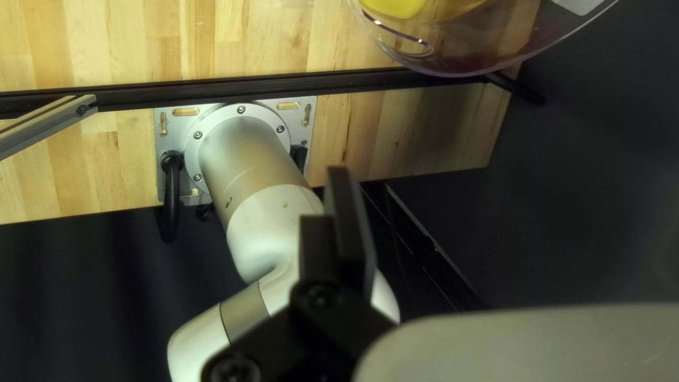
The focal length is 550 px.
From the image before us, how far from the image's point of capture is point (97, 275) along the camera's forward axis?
798mm

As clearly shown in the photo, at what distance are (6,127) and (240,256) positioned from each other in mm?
231

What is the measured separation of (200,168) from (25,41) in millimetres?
221

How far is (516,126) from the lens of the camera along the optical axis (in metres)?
0.775

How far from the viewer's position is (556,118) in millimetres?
721

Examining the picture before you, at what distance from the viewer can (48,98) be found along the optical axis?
20.08 inches

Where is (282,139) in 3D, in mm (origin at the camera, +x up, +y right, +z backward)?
(61, -67, -649)

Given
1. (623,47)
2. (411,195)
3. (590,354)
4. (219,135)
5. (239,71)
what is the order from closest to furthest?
(590,354), (219,135), (239,71), (623,47), (411,195)

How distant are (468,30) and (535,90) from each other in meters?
0.313

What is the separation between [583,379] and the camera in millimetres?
72

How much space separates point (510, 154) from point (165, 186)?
1.531 ft

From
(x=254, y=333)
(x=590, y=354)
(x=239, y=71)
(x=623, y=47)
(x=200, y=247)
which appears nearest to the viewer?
(x=590, y=354)

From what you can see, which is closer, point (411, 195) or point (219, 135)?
point (219, 135)

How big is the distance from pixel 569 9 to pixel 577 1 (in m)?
0.010

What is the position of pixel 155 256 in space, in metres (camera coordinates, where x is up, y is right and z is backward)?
(-0.103, -0.291, -0.846)

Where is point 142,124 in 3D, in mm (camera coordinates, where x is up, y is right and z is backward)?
(72, -212, -577)

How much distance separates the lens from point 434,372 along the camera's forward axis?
2.82 inches

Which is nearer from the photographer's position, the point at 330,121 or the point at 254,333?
the point at 254,333

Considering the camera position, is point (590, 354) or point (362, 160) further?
point (362, 160)

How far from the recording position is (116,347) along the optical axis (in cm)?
70.3

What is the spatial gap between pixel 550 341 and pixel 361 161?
65.2 centimetres

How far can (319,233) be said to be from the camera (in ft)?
0.414

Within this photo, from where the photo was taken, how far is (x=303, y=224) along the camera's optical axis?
130mm
